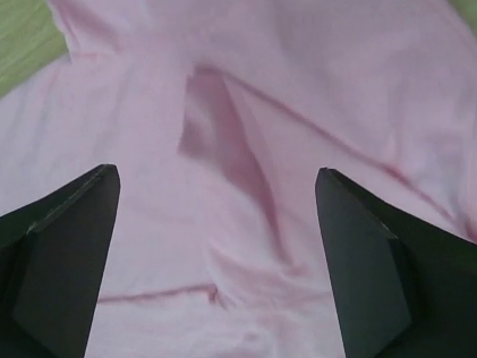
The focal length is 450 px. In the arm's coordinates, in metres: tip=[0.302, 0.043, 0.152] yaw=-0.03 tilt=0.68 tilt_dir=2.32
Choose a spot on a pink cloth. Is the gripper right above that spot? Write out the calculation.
Pink cloth: pixel (257, 42)
Where the gripper would land: (329, 77)
Error right in the image ≈ -0.044 m
Error up in the image ≈ 0.015 m
Image right, in the arm's axes = (cos(yaw), sin(yaw)) = (cos(-0.03), sin(-0.03)) = (1.000, -0.030)
Image up, in the arm's axes = (-sin(yaw), cos(yaw)) = (0.030, 1.000)
Move = error right × image right + error up × image up = -0.044 × (1.000, -0.030) + 0.015 × (0.030, 1.000) = (-0.044, 0.016) m
Target = tip + move = (0.302, 0.043) + (-0.044, 0.016) = (0.258, 0.059) m
Distance to move = √((-0.044)² + 0.016²) = 0.047 m
Lined up (within 0.02 m)? 0.047 ≥ 0.02, so no
